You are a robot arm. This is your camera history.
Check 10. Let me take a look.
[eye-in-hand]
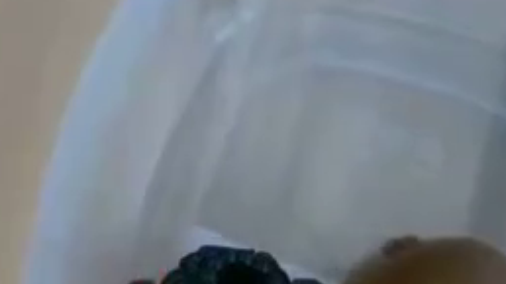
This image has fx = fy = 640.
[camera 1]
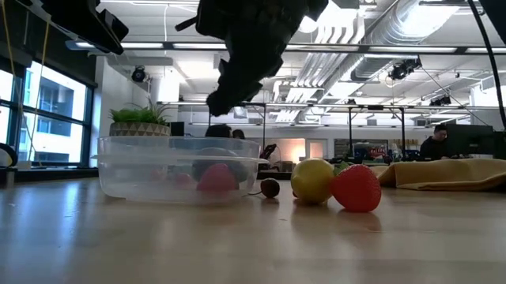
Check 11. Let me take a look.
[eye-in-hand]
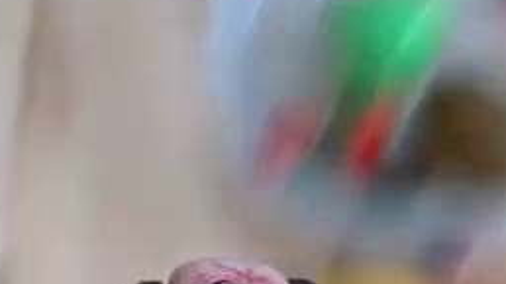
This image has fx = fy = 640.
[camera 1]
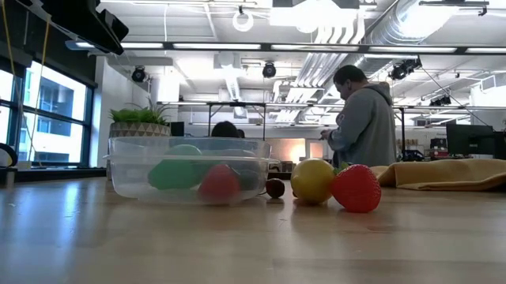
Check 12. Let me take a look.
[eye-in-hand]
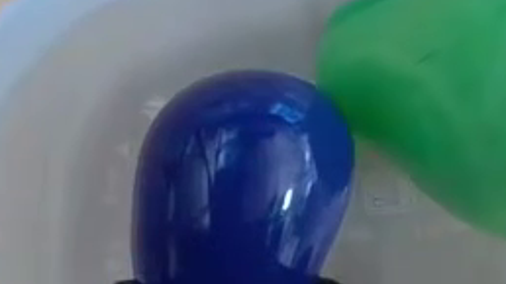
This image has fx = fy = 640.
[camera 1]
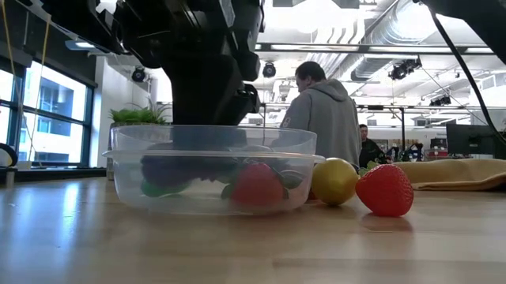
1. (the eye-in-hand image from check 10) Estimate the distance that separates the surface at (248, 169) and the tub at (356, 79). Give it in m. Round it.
0.05
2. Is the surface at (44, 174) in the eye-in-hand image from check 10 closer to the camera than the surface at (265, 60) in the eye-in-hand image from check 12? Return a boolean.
False
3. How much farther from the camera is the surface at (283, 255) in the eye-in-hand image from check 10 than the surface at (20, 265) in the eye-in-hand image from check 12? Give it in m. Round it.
0.07
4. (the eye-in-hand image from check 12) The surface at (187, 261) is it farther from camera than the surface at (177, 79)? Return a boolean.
False
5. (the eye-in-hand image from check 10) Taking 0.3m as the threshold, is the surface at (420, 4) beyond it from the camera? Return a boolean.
False
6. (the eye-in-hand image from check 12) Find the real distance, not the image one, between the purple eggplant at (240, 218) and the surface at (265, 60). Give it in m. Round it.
0.05
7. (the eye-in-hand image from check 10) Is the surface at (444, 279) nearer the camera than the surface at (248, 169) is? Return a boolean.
True
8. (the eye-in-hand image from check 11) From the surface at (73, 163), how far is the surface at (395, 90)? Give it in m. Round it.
0.17
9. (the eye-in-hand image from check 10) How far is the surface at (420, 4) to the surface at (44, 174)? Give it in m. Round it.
0.14
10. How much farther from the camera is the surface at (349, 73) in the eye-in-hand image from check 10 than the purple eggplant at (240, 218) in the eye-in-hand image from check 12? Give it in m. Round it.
0.13
